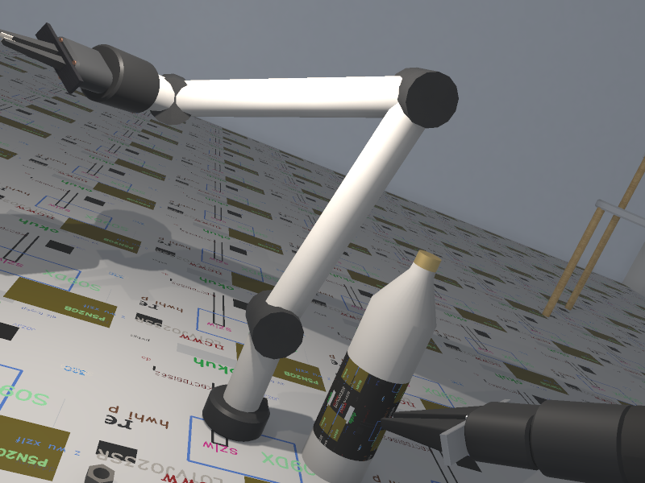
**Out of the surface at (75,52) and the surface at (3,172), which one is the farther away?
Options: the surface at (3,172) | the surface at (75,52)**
the surface at (3,172)

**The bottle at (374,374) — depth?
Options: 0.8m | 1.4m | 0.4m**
0.8m

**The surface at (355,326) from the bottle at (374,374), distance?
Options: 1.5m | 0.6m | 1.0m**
0.6m

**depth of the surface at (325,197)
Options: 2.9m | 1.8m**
2.9m

